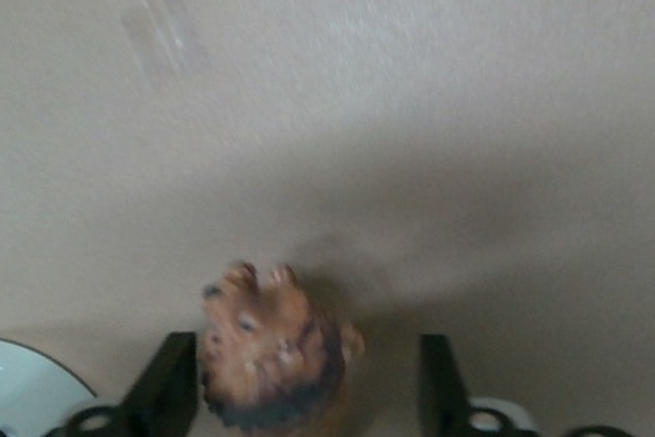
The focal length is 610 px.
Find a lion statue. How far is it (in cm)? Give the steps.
Pixel: (270, 370)
Opposite edges: (201, 381), (348, 381)
Size in pixels = 348 - 201 = 147 px
Actual size ~ 3.5 cm
Depth = focal length * actual size / size in pixels = 610 * 3.5 / 147 = 14.5 cm
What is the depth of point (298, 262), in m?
0.202
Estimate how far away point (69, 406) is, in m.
0.198
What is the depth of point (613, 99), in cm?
19.1
